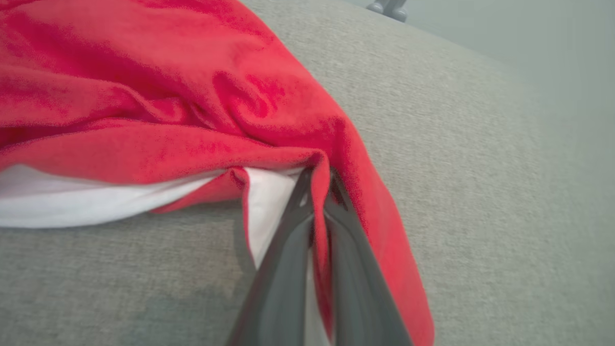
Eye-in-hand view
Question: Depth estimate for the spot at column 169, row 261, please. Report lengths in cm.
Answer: 11

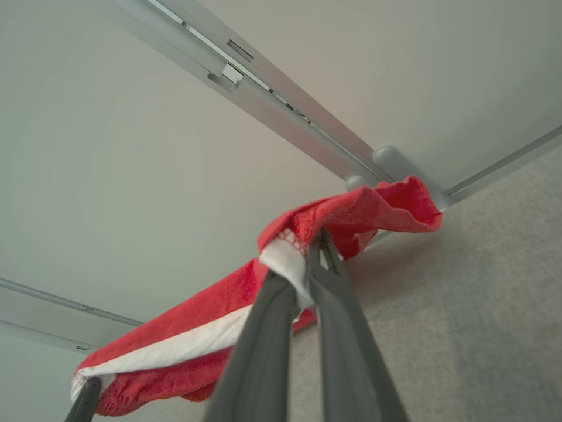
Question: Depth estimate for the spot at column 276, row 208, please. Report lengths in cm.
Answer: 53

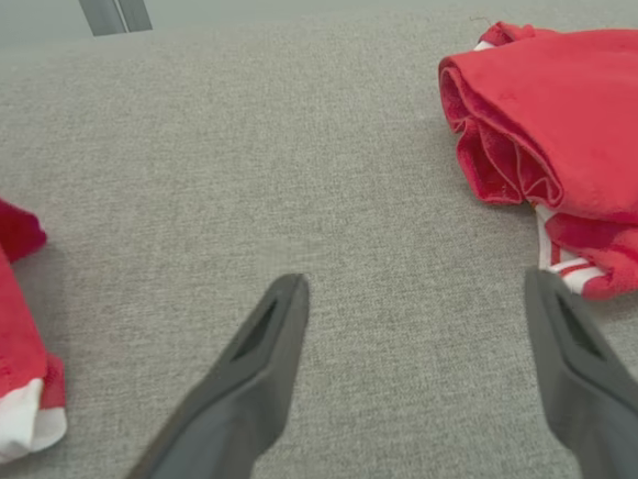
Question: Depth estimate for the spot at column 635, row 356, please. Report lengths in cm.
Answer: 16

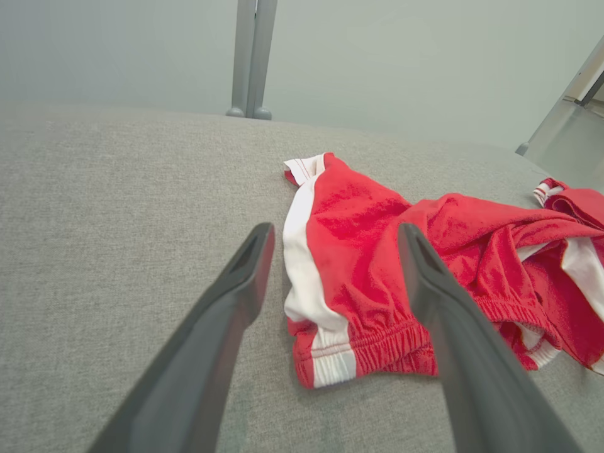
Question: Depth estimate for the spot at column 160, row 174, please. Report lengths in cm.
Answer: 27

